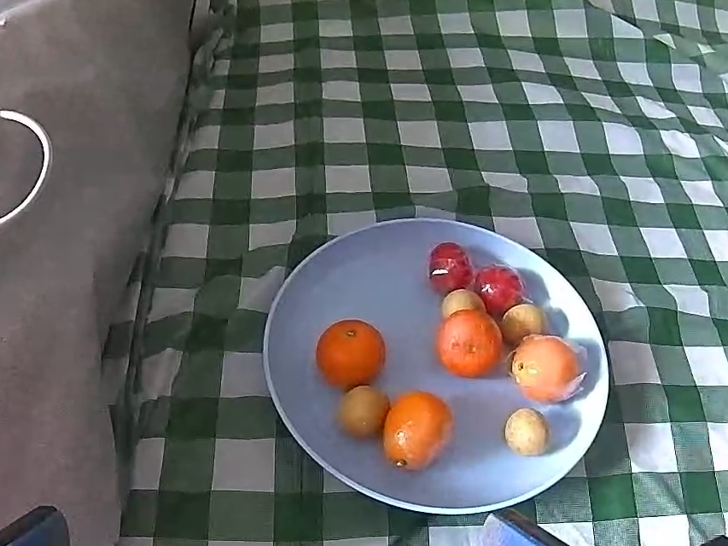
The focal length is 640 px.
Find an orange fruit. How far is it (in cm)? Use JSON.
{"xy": [352, 351], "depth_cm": 33.0}
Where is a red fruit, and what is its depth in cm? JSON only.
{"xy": [451, 270], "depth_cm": 36.2}
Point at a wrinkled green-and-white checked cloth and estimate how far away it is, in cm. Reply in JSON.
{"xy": [670, 43], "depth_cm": 50.7}
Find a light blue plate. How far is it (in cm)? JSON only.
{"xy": [366, 274], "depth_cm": 37.9}
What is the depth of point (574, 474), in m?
0.313
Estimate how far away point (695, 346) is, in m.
0.347
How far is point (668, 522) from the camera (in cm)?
29.0
